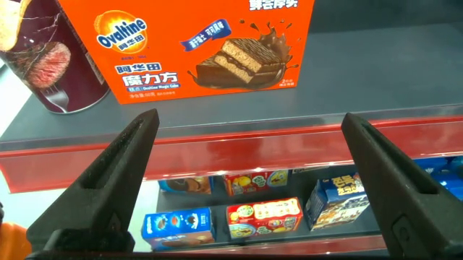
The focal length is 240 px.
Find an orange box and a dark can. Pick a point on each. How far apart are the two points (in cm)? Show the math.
Orange box: pixel (195, 47), depth ≈ 18.2 cm
Dark can: pixel (50, 65), depth ≈ 18.6 cm
Gap across the image ≈ 11.7 cm
Depth gap = 18.6 - 18.2 = 0.4 cm
Total distance = √(gap across the image² + depth gap²) = √(11.7² + 0.4²) = 11.7 cm
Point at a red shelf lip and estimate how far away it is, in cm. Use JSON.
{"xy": [239, 147], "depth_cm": 20.2}
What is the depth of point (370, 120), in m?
0.202
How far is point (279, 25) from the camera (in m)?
0.173
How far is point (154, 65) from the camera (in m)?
0.192
